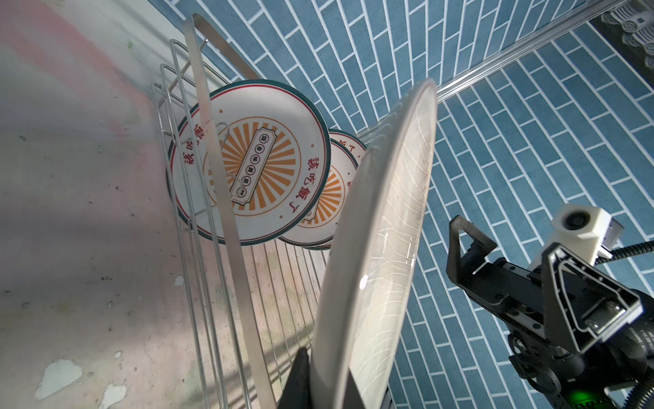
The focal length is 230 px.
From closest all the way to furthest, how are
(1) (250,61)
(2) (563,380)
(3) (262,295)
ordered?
(2) (563,380) → (3) (262,295) → (1) (250,61)

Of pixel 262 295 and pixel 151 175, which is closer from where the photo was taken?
pixel 151 175

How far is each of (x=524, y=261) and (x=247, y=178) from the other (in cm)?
71.3

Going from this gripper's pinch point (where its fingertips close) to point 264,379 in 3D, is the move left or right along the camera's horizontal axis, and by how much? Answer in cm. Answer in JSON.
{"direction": "left", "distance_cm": 3.4}

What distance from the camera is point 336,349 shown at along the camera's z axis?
0.06 metres

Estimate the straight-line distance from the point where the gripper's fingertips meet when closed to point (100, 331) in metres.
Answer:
0.18

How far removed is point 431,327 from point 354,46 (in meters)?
0.72

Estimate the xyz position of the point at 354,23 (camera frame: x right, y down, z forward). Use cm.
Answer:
(7.6, -39.6, 48.4)

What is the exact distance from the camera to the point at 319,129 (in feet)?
0.81

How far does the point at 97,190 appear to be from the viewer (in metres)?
0.20

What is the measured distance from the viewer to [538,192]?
1.969ft

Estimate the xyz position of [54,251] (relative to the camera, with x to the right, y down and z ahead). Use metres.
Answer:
(-0.190, 0.018, 0.164)

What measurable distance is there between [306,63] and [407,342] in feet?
2.48

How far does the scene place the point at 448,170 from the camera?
2.308 ft

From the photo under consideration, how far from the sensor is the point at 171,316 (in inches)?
8.62

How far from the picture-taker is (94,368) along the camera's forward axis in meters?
0.16

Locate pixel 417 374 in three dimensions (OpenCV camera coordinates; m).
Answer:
(0.286, 0.406, 0.660)

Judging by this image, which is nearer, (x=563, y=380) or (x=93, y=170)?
(x=93, y=170)

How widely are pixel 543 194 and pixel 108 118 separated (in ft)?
2.88

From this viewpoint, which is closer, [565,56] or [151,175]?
[151,175]

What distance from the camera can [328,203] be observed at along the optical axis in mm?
379

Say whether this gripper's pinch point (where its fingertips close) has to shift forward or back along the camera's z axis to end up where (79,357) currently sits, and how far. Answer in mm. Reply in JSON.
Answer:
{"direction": "forward", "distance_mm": 63}

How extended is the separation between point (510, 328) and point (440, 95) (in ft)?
2.37

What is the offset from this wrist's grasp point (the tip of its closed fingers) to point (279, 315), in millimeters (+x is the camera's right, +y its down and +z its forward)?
(-60, 83, 265)

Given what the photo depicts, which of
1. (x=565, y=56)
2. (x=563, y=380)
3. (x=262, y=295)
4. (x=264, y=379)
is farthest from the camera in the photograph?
(x=565, y=56)

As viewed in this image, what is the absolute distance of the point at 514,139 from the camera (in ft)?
2.11

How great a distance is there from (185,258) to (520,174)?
80.7 cm
